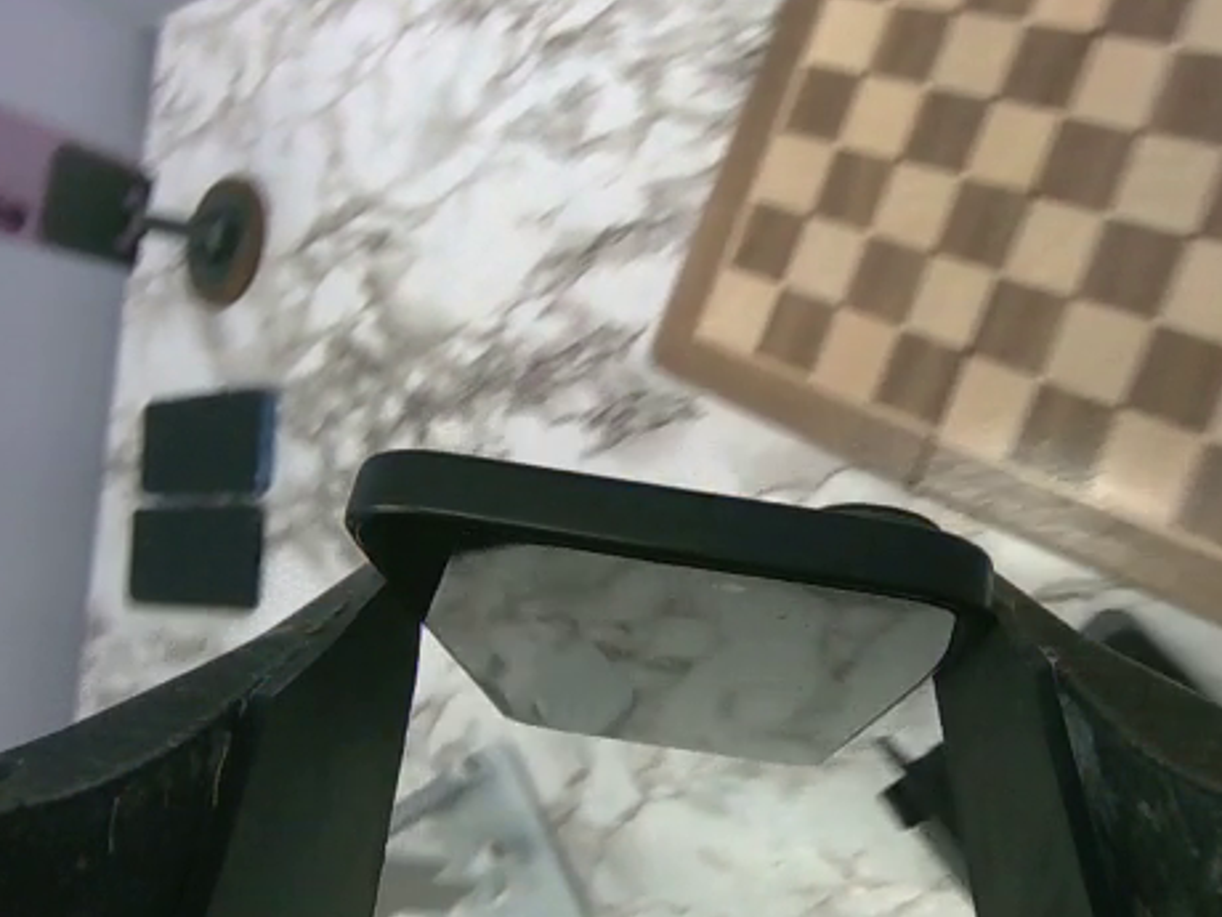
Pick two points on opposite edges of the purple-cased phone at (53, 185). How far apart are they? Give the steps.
True size ≈ 6.7 cm
Endpoints: (40, 244), (65, 135)
Size in pixels = √((65 − 40)² + (244 − 135)²) = 112 px
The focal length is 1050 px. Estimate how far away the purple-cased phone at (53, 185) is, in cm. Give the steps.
Depth = focal length × true size / size in pixels = 1050 × 6.7 / 112 = 62.8 cm
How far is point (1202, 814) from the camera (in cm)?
6.1
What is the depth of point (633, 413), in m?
0.501
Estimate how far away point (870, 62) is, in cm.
42.3
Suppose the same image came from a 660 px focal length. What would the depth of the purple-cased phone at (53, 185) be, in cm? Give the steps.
Depth = focal length × true size / size in pixels = 660 × 6.7 / 112 = 39.5 cm
